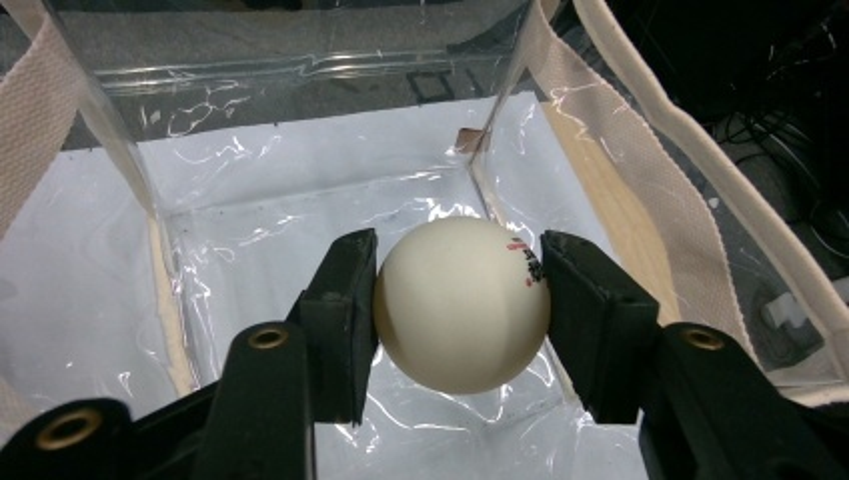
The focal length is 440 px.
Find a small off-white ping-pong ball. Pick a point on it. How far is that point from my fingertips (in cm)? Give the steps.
Where the fingertips would meet: at (457, 272), depth ~ 11.2 cm
Small off-white ping-pong ball: at (461, 291), depth ~ 8.9 cm
Ahead = object depth - fingertip depth = 8.9 - 11.2 = -2.3 cm
Right of the fingertips ~ -0.1 cm
Down from the fingertips ~ 0.2 cm
Total distance = sqrt(ahead**2 + right**2 + down**2) = sqrt((-2.3)**2 + (-0.1)**2 + 0.2**2) = 2.3 cm
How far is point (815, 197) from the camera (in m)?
1.324
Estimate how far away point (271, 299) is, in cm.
29.2
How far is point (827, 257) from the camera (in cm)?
127.4
